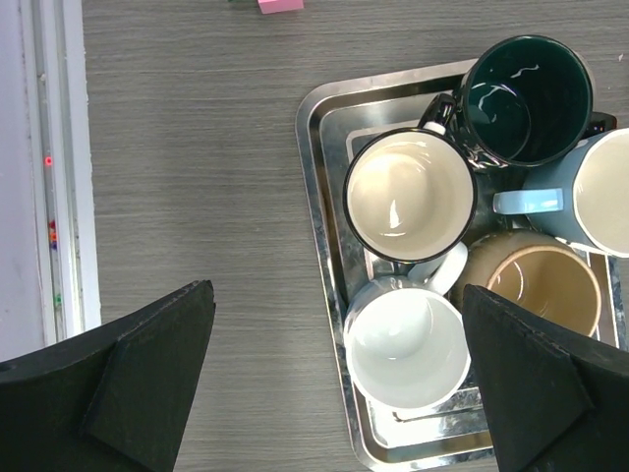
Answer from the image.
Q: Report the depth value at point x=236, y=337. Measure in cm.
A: 38.7 centimetres
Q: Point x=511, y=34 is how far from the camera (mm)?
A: 357 millimetres
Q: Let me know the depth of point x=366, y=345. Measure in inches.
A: 12.2 inches
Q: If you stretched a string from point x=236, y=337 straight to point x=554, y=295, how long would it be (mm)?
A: 269 millimetres
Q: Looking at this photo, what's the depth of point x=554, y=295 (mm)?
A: 313 millimetres
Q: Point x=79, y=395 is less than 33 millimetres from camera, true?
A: No
